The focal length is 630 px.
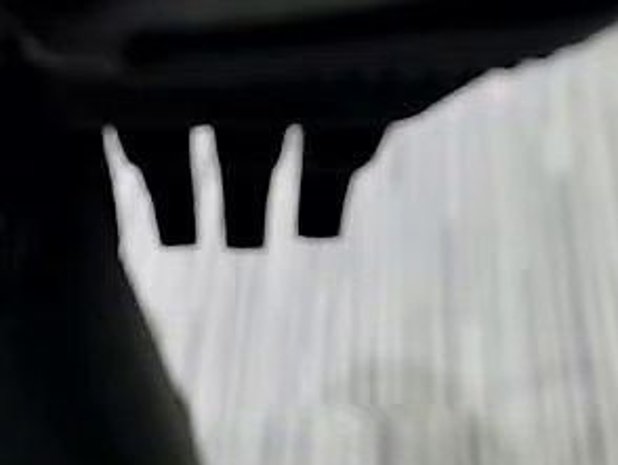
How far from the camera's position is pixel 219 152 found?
0.321ft

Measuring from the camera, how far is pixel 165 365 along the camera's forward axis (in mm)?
142

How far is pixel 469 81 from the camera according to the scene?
2.87 inches

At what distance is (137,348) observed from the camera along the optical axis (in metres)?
0.126

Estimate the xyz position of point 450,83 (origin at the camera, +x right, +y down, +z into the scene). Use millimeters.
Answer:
(15, -16, 71)

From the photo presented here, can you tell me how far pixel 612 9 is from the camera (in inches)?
2.75

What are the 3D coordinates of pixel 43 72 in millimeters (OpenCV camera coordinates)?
(-24, -15, 56)

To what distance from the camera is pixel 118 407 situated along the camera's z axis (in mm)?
122

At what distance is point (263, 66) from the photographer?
60 mm

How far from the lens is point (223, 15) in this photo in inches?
2.16

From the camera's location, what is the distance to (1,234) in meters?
0.065

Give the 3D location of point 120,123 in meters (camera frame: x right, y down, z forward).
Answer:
(-0.019, -0.011, 0.062)
